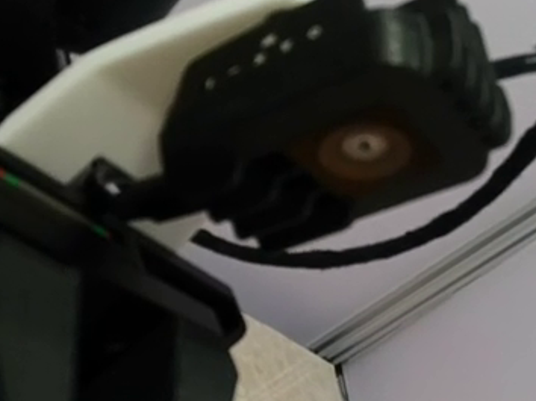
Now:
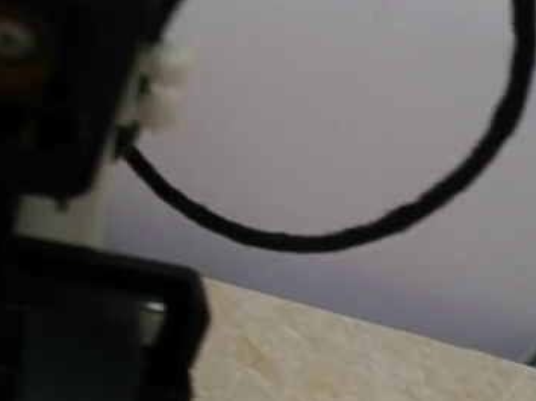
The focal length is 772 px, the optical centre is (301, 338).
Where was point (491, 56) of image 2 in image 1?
hidden
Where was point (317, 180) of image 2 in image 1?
hidden
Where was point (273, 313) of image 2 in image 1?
hidden
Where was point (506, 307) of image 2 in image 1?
[307, 293]
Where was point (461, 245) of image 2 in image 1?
hidden
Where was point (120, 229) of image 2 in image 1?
out of view
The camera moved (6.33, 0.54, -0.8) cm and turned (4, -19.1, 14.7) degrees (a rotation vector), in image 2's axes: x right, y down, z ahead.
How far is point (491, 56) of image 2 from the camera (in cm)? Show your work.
In image 1: hidden, so can't triangulate
Estimated depth ≈ 66.4 cm
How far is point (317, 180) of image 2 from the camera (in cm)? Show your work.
In image 1: hidden, so can't triangulate
Estimated depth ≈ 73.0 cm
